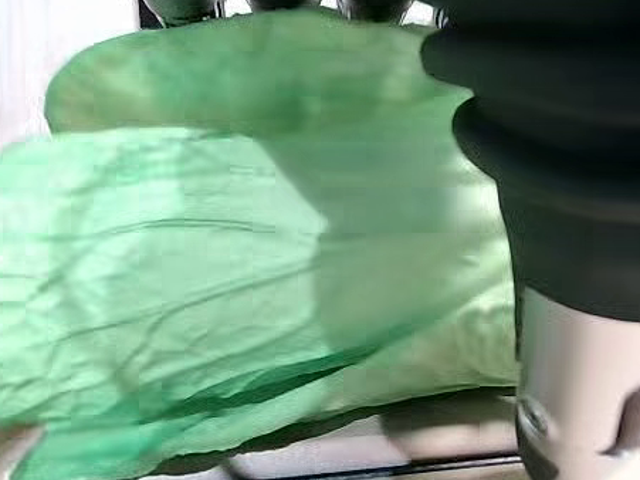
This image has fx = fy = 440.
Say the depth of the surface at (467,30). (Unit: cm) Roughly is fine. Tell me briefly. The surface at (467,30) is at a depth of 6 cm.
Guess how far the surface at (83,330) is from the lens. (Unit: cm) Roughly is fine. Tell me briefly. The surface at (83,330) sits 9 cm from the camera.
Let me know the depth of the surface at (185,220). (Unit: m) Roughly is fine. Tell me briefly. The camera is separated from the surface at (185,220) by 0.09 m.
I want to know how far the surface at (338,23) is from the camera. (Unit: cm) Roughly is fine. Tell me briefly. The surface at (338,23) has a depth from the camera of 9 cm.
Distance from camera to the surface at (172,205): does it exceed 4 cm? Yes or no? yes
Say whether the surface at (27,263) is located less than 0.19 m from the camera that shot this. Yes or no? yes
